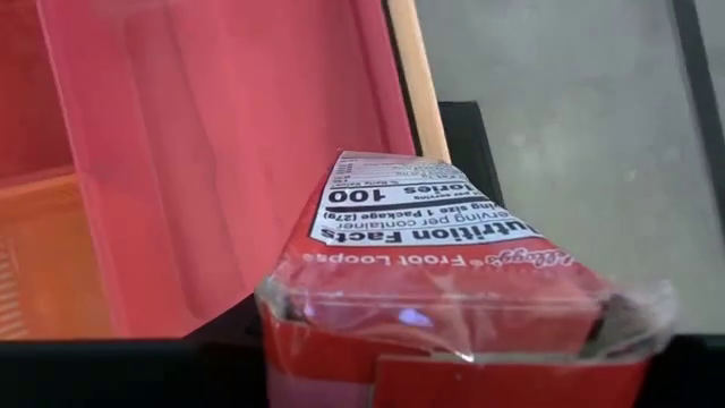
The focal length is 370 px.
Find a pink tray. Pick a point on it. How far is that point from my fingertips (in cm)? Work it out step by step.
Where the fingertips would meet: pixel (397, 266), depth ≈ 10.9 cm
Pink tray: pixel (222, 90), depth ≈ 26.6 cm
Ahead = object depth - fingertip depth = 26.6 - 10.9 = 15.7 cm
Right of the fingertips ≈ -11.1 cm
Down from the fingertips ≈ -10.1 cm
Distance = sqrt(ahead^2 + right^2 + down^2) = sqrt(15.7^2 + (-11.1)^2 + (-10.1)^2) = 21.7 cm
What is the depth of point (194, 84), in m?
0.27
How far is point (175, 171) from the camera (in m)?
0.27
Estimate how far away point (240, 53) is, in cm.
26.6
